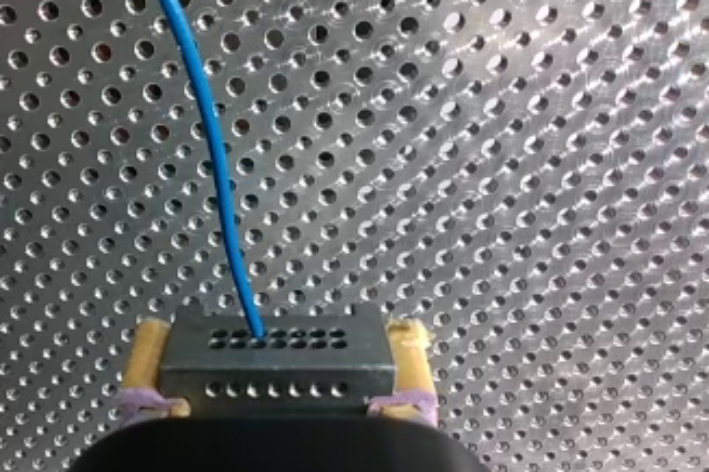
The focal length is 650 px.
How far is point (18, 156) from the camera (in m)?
0.33
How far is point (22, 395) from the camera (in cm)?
40.4
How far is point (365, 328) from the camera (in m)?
0.12
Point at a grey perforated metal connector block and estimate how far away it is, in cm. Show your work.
Pixel: (311, 369)
Opposite edges: (163, 360), (393, 360)
Apparent size = 393 - 163 = 230 px
Real size: about 4.0 cm
Distance = focal length * real size / apparent size = 650 * 4.0 / 230 = 11.3 cm
